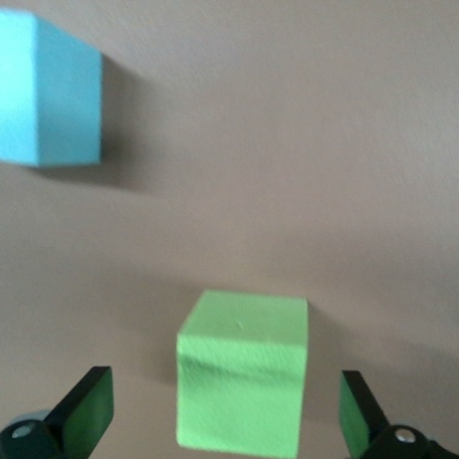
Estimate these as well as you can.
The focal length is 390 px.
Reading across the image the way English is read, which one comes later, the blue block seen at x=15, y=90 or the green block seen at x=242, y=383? the green block
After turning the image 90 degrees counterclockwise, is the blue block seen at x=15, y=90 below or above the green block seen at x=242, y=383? below
